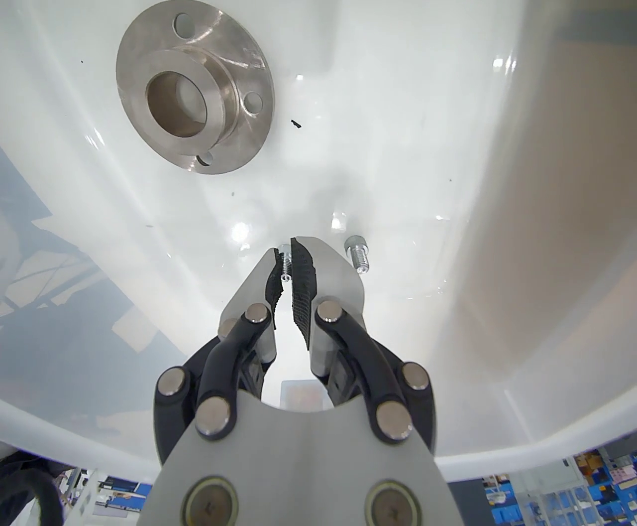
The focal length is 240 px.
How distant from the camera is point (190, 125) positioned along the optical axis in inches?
3.15

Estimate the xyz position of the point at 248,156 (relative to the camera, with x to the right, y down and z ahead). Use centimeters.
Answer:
(-2.4, -4.1, 9.9)

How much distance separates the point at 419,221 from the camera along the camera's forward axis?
12.8 centimetres

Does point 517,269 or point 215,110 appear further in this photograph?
point 517,269

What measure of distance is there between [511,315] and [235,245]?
0.152 metres

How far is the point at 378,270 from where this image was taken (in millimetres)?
154

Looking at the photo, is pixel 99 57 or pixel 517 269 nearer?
pixel 99 57

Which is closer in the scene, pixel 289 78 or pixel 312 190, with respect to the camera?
pixel 289 78

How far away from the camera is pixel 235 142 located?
0.303 feet

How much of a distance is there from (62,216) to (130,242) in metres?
0.036

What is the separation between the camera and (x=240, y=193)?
11.9 centimetres

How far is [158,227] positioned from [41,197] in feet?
0.202

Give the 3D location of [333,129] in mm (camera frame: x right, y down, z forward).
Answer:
(12, -53, 99)

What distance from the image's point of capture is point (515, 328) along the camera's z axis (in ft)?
0.362

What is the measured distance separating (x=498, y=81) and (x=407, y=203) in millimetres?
60

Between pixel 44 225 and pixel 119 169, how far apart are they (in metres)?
0.071

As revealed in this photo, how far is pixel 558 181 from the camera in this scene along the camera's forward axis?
0.260ft

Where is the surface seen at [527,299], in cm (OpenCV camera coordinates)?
(10.1, 2.0, 10.1)

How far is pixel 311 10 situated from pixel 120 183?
0.112m

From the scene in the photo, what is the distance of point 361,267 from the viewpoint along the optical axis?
0.405ft

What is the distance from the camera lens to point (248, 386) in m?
0.075
